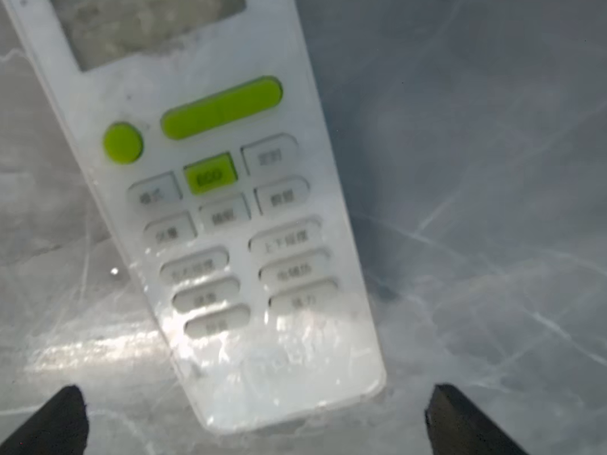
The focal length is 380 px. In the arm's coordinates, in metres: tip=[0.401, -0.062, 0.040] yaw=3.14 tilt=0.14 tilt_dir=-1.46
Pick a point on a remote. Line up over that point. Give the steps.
Remote: at (174, 153)
Going straight down, the gripper lands at: (253, 366)
Gap right in the image ≈ -0.018 m
Gap up in the image ≈ 0.057 m
Image right, in the arm's axes = (cos(yaw), sin(yaw)) = (cos(3.14), sin(3.14)) = (-1.000, 0.002)
Image up, in the arm's axes = (-sin(yaw), cos(yaw)) = (-0.002, -1.000)
Move = gap right * image right + gap up * image up = -0.018 * (-1.000, 0.002) + 0.057 * (-0.002, -1.000) = (0.018, -0.057) m
Goal = tip + move = (0.401, -0.062) + (0.018, -0.057) = (0.419, -0.119) m
Distance to move = sqrt(0.018^2 + (-0.057)^2) = 0.060 m
Lined up before moving (within 0.02 m)? 0.060 >= 0.02, so no
